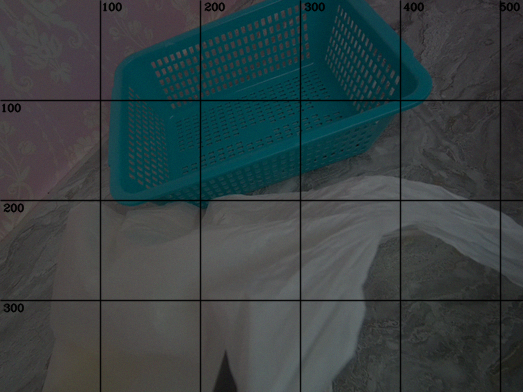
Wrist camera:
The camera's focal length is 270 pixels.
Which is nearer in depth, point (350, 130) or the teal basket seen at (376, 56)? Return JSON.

{"estimate": "point (350, 130)"}

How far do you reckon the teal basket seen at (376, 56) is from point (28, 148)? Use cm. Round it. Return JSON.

{"estimate_cm": 53}

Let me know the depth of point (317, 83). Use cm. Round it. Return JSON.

{"estimate_cm": 46}

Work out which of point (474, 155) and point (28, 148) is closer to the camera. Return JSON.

{"estimate": "point (474, 155)"}

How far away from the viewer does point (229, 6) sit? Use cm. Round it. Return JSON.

{"estimate_cm": 65}

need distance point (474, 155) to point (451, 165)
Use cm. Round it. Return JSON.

{"estimate_cm": 3}

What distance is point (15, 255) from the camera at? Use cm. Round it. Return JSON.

{"estimate_cm": 40}

